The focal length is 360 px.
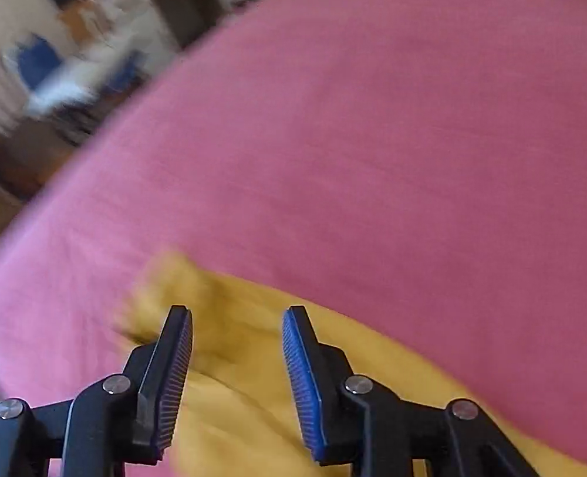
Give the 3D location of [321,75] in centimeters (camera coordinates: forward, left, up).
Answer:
(57.3, -5.6, 27.4)

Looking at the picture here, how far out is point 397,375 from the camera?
0.833 feet

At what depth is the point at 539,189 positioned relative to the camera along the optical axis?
0.321 meters

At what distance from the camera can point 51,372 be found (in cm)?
38.2

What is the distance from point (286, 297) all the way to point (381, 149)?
21.8 cm

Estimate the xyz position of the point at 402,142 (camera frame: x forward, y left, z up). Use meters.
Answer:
(0.422, -0.137, 0.115)

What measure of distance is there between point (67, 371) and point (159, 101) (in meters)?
0.609

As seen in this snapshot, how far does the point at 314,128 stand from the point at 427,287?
0.279 meters

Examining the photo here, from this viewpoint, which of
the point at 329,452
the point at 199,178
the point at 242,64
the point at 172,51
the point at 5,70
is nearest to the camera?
the point at 329,452

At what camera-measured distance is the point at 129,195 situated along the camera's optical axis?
1.783 ft

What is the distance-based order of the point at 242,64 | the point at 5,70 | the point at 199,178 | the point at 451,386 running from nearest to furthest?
the point at 451,386, the point at 199,178, the point at 242,64, the point at 5,70

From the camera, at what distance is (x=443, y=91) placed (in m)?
0.458

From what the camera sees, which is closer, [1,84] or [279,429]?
[279,429]

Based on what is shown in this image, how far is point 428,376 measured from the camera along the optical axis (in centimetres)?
24.7

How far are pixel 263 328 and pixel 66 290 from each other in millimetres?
343

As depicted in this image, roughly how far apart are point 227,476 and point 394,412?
0.238 m

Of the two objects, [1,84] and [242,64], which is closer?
[242,64]

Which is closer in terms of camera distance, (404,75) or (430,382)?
(430,382)

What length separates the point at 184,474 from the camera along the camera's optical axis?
0.259 m

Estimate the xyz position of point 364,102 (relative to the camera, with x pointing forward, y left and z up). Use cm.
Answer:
(49.3, -10.8, 19.3)

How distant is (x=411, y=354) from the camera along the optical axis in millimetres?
262

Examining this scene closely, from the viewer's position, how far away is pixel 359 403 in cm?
8.0

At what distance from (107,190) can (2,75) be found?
1.323 m
